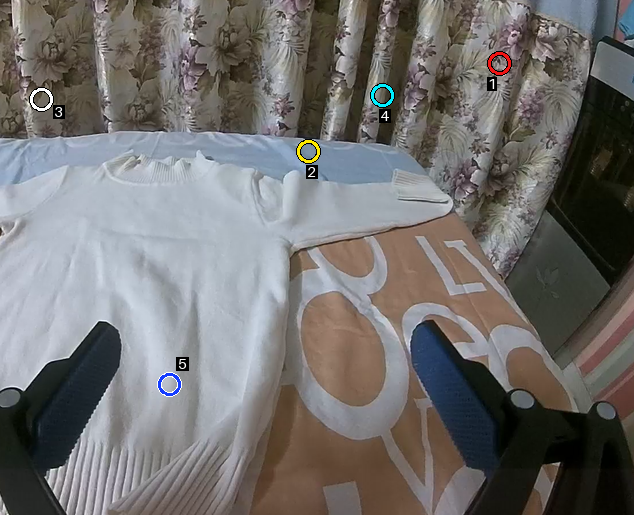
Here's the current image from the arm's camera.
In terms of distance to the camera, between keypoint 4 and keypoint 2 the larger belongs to keypoint 4.
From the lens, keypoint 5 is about 262 millimeters away.
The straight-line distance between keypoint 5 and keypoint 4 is 758 millimeters.
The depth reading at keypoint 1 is 649 millimeters.
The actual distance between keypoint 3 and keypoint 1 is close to 1095 millimeters.
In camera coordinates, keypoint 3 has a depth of 591 millimeters.
